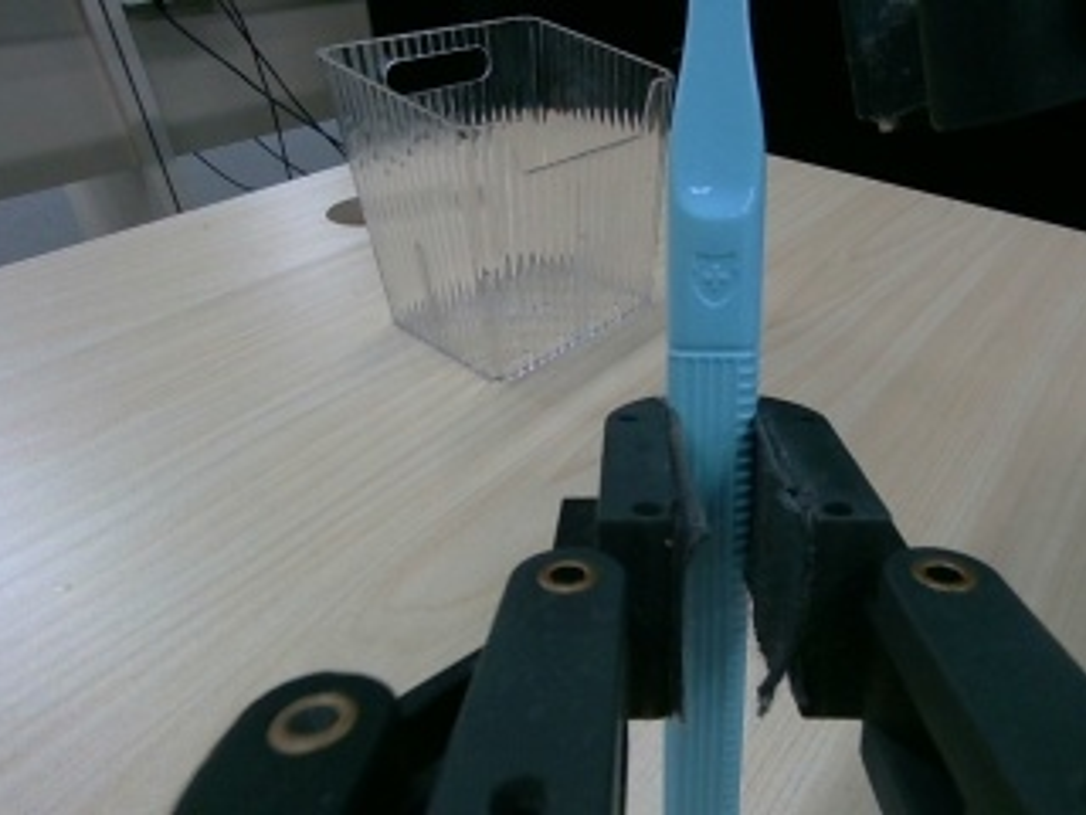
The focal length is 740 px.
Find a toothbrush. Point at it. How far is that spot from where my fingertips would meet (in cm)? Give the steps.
Where the fingertips would meet: pixel (714, 456), depth ~ 11.4 cm
Toothbrush: pixel (714, 219), depth ~ 7.9 cm
Forward = object depth - fingertip depth = 7.9 - 11.4 = -3.5 cm
Right of the fingertips ~ -0.3 cm
Down from the fingertips ~ -2.8 cm
Total distance = sqrt(forward**2 + right**2 + down**2) = sqrt((-3.5)**2 + (-0.3)**2 + (-2.8)**2) = 4.5 cm
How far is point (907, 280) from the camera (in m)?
0.39
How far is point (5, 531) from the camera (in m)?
0.23
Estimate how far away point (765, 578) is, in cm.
8.6
